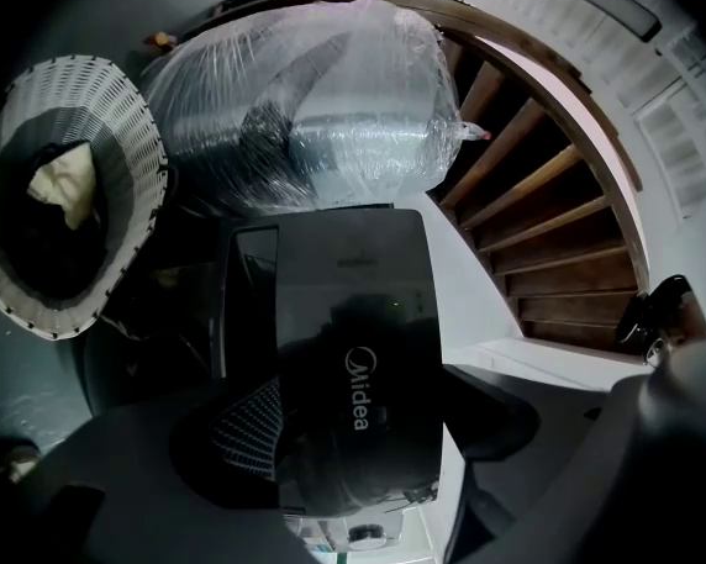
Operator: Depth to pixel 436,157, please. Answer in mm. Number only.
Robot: 388
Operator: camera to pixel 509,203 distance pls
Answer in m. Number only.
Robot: 0.968
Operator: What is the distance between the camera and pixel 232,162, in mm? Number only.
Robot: 336
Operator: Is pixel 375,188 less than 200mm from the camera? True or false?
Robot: False.
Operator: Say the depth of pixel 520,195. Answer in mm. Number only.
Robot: 854
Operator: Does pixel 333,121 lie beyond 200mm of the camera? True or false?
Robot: True.
